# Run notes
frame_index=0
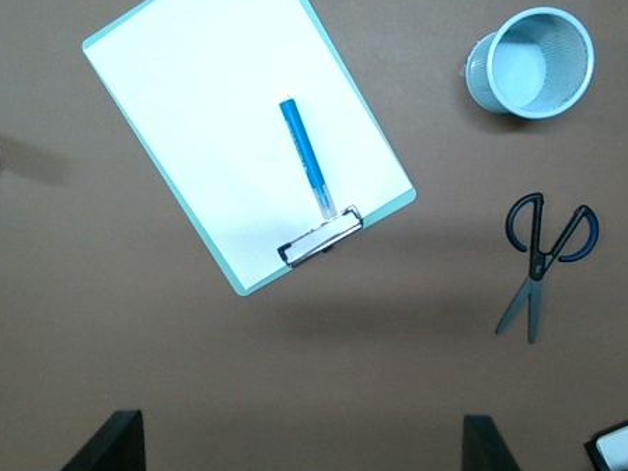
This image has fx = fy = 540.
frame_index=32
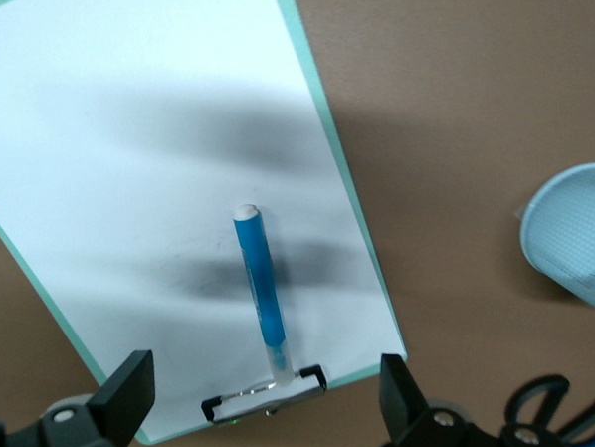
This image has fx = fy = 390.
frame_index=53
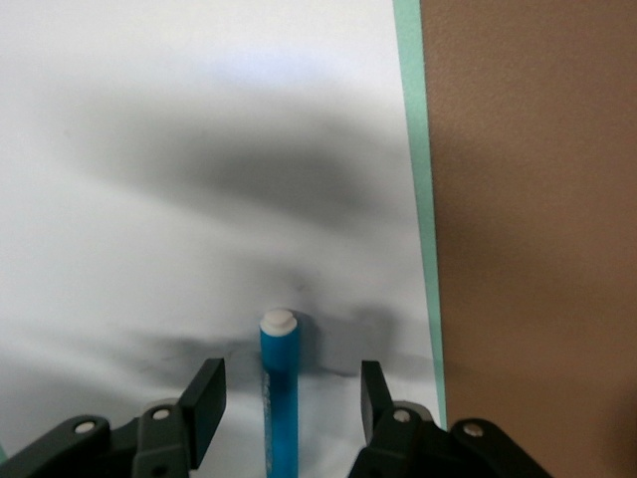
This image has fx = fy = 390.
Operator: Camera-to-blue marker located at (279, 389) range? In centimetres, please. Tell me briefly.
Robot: Around 16 centimeters.
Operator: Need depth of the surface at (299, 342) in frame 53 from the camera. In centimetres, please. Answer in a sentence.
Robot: It's about 17 centimeters away.
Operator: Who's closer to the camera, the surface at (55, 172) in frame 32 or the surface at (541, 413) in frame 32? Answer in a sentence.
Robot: The surface at (55, 172) in frame 32 is nearer.
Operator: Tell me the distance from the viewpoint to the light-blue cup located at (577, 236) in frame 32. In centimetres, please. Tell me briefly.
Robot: 21 centimeters from the camera.
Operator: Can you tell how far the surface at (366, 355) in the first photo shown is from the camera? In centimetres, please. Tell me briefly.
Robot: Roughly 60 centimeters from the viewpoint.
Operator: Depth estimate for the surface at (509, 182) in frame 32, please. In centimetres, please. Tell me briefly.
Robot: Somewhere near 25 centimeters.
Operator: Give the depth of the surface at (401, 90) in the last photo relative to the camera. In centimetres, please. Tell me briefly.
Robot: Roughly 14 centimeters from the viewpoint.
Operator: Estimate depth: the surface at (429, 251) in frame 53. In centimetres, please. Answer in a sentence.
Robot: The camera is 16 centimeters from the surface at (429, 251) in frame 53.
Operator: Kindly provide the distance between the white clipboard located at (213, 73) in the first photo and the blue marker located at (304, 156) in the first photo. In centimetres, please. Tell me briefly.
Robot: Roughly 13 centimeters.
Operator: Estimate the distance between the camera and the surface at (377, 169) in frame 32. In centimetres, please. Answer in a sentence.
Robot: The camera is 24 centimeters from the surface at (377, 169) in frame 32.
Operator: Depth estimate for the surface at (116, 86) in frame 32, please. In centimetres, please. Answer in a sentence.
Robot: That's 22 centimeters.
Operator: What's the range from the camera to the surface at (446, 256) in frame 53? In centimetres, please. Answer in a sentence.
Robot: I'd estimate 16 centimeters.
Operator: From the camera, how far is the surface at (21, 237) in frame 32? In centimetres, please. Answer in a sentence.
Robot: It's about 24 centimeters away.
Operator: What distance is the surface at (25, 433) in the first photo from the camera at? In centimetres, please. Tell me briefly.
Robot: Estimated at 65 centimeters.
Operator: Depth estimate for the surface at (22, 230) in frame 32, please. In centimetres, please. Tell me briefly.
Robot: Maybe 24 centimeters.
